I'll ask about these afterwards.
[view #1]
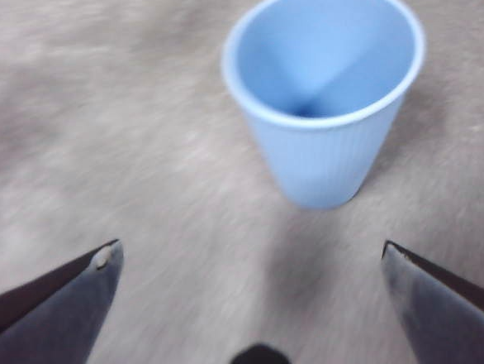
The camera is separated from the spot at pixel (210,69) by 309 millimeters.
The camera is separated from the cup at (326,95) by 217 millimeters.
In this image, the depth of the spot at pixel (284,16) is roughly 176 millimeters.
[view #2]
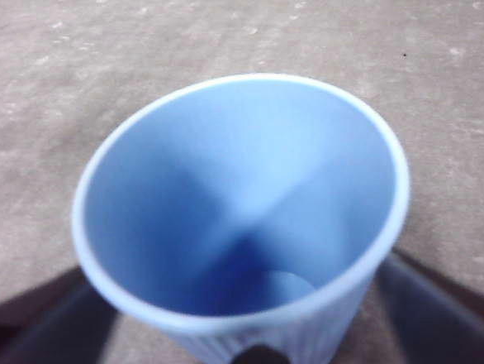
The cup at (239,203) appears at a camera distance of 146 millimeters.
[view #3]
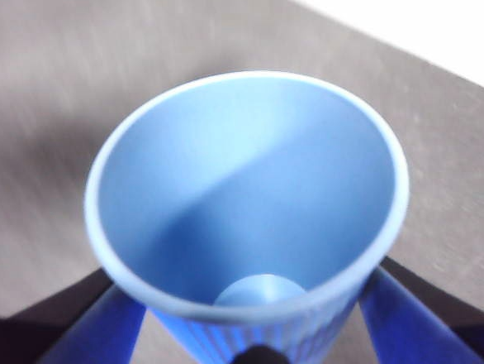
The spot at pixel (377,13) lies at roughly 658 millimeters from the camera.
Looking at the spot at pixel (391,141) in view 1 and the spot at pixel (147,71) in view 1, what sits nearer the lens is the spot at pixel (391,141) in view 1.
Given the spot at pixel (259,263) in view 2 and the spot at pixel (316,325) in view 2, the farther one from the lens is the spot at pixel (259,263) in view 2.
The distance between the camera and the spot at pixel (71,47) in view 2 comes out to 389 millimeters.
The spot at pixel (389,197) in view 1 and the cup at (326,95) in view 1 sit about 75 millimeters from each other.
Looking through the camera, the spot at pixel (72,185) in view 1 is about 276 millimeters away.
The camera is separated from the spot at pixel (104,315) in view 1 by 118 millimeters.
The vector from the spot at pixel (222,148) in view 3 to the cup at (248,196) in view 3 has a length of 25 millimeters.
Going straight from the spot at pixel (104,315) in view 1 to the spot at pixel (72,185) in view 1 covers 182 millimeters.
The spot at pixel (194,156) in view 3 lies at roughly 124 millimeters from the camera.
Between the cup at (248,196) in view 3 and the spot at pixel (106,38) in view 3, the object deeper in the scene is the spot at pixel (106,38) in view 3.
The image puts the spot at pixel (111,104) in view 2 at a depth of 310 millimeters.
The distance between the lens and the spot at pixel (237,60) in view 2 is 331 millimeters.
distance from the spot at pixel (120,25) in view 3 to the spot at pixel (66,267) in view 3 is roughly 350 millimeters
